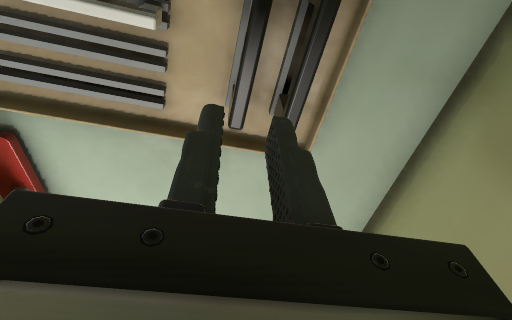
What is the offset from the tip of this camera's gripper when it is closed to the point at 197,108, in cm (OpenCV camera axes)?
(-4.8, -3.0, 11.1)

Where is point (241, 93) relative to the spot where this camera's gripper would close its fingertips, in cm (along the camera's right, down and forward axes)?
(-0.4, -2.9, 4.9)

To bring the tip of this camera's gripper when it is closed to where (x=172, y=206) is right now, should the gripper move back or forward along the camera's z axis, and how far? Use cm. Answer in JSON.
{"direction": "back", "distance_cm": 7.4}

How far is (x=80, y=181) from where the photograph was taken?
31.1cm

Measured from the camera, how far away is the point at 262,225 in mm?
67

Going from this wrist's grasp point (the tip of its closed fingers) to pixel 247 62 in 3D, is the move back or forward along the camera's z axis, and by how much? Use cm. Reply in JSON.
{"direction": "forward", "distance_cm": 3.7}

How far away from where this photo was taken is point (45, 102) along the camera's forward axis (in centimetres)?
25.1

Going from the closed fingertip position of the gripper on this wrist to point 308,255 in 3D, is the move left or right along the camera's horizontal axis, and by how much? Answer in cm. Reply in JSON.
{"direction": "right", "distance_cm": 1.7}

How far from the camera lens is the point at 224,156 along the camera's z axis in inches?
11.80

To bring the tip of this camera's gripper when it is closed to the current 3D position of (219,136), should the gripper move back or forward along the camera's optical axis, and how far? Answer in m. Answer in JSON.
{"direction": "back", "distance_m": 0.032}

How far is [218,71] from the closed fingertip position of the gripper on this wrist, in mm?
111

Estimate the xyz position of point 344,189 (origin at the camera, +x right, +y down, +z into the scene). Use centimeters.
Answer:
(10.2, 3.4, 33.4)

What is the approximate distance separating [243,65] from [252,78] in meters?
0.011

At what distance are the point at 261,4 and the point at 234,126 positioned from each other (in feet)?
0.273

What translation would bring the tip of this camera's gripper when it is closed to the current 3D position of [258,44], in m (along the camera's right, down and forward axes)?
(0.007, -0.056, 0.031)

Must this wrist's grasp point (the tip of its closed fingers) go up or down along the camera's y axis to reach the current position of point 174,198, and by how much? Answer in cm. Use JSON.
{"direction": "down", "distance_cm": 2.8}

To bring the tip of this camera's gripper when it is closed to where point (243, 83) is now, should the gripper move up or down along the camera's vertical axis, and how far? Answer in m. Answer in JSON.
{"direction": "up", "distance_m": 0.035}

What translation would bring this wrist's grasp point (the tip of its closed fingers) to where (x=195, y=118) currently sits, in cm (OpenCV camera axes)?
(-5.1, -2.1, 11.7)

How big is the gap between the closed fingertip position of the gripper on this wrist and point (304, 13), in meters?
0.115
